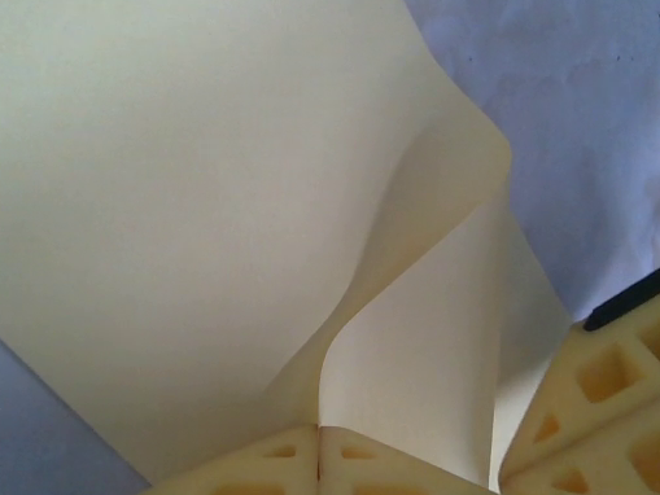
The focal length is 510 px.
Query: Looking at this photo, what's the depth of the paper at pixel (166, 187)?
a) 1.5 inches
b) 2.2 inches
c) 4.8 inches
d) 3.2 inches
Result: d
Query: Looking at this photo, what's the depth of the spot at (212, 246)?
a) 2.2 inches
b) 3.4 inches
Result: b
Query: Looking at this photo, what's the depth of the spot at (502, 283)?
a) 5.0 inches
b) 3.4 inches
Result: a
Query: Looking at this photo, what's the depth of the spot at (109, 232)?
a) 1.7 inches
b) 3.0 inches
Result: b
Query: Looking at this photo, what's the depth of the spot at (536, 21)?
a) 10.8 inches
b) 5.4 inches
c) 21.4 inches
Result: b
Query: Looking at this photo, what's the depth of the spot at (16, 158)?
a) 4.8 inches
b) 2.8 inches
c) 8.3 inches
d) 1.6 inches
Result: b
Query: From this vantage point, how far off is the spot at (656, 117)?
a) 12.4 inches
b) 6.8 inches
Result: b
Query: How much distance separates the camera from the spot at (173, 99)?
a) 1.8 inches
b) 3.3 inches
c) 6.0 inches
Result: b
